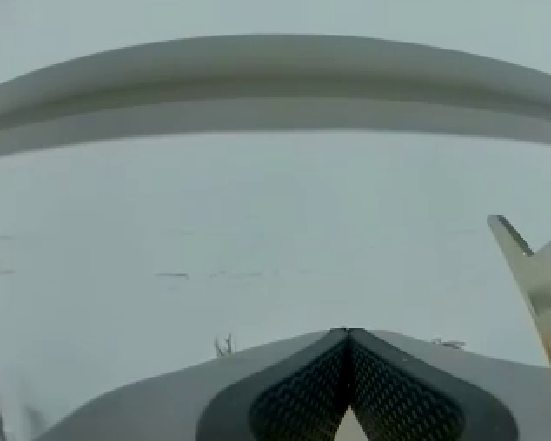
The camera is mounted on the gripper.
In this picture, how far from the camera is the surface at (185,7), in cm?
Roughly 54.2 cm.

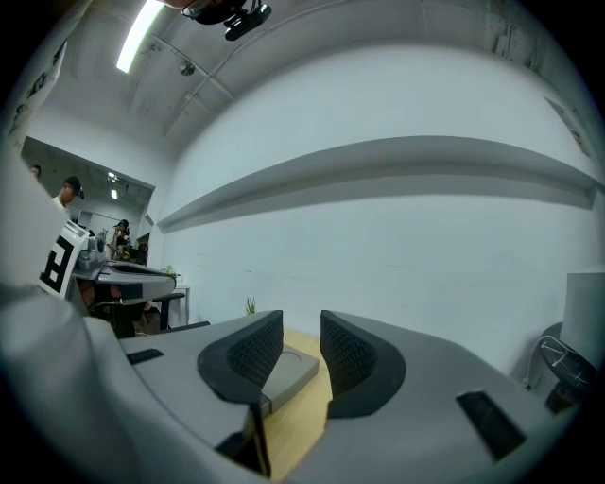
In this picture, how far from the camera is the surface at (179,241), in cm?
Roughly 145.5 cm.

